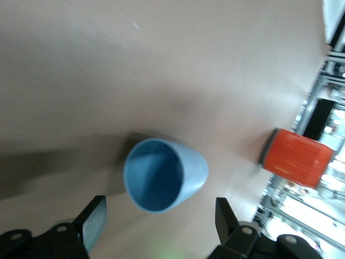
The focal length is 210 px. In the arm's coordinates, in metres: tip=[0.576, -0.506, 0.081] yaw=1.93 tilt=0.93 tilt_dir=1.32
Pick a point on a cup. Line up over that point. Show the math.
Cup: pixel (161, 175)
Going straight down, the gripper lands at: (103, 164)
Error right in the image ≈ 0.070 m
Error up in the image ≈ -0.061 m
Image right, in the arm's axes = (cos(yaw), sin(yaw)) = (cos(1.93), sin(1.93)) = (-0.352, 0.936)
Image up, in the arm's axes = (-sin(yaw), cos(yaw)) = (-0.936, -0.352)
Move = error right × image right + error up × image up = 0.070 × (-0.352, 0.936) + (-0.061) × (-0.936, -0.352) = (0.032, 0.087) m
Target = tip + move = (0.576, -0.506) + (0.032, 0.087) = (0.608, -0.419) m
Distance to move = √(0.032² + 0.087²) = 0.093 m
Lined up before moving (within 0.02 m)? 0.093 ≥ 0.02, so no
